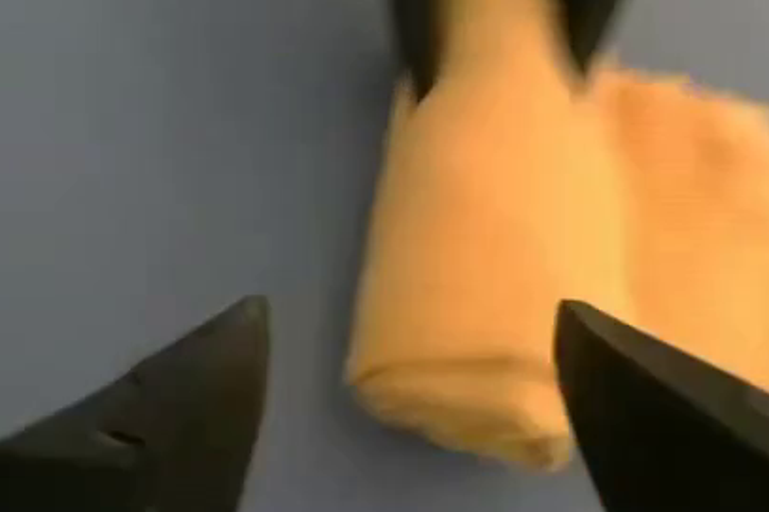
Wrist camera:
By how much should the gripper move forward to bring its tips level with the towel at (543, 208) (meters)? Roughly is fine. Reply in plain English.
The fingertips would draw level with the towel at (543, 208) after a forward move of 0.04 meters.
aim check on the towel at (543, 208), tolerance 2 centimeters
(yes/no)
no
